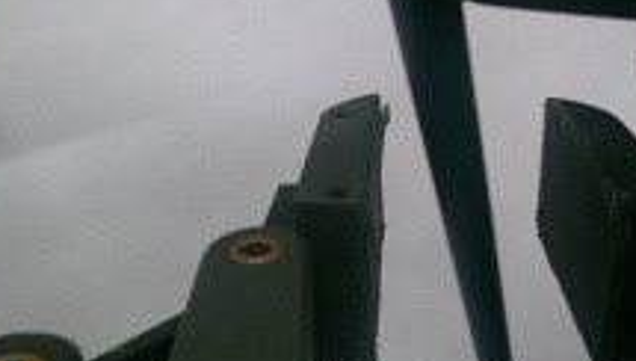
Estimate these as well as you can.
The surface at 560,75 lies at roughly 0.327 metres from the camera.
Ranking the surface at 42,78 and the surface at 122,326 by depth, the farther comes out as the surface at 42,78.
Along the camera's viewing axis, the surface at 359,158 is 0.104 metres out.
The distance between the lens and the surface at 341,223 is 0.091 metres.
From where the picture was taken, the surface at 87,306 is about 0.174 metres away.
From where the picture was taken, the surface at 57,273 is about 0.177 metres away.
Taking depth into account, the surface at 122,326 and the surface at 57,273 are 0.023 metres apart.
